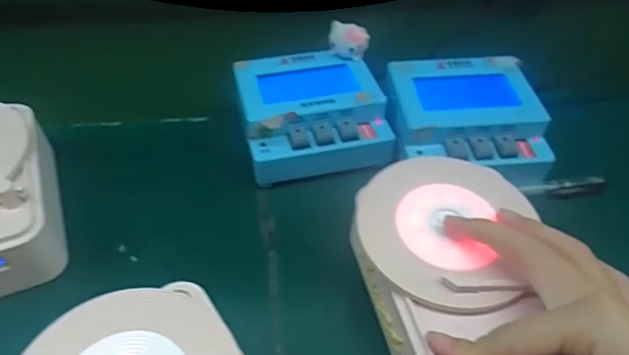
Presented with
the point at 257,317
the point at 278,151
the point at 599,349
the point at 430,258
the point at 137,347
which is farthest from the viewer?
the point at 278,151

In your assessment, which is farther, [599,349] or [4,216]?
[4,216]

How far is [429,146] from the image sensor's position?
350 millimetres

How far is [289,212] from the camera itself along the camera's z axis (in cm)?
34.7

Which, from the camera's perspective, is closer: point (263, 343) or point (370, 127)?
point (263, 343)

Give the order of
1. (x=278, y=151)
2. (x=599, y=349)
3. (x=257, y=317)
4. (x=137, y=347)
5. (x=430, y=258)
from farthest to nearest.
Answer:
(x=278, y=151) > (x=257, y=317) > (x=430, y=258) > (x=137, y=347) > (x=599, y=349)

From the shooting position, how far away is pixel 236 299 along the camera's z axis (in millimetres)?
302

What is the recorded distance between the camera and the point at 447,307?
0.25 m

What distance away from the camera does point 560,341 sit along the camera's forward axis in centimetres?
20.5

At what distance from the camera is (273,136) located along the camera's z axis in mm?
353

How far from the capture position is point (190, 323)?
239 millimetres

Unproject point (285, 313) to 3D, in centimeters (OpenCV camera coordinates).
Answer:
(-1.7, 8.0, 29.8)

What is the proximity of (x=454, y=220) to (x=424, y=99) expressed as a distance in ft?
0.40

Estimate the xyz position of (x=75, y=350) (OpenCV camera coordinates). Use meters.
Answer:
(-0.108, 0.079, 0.228)

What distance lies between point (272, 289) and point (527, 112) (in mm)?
214

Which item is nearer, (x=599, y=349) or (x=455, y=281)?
(x=599, y=349)

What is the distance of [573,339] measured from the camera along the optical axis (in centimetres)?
20.2

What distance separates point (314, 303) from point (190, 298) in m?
0.08

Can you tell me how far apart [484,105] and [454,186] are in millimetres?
95

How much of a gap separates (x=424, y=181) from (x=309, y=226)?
8.4 cm

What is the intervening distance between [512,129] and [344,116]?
0.12 metres

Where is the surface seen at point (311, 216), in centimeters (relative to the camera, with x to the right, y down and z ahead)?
(-0.2, 2.6, 34.4)

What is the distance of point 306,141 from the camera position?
35.0cm
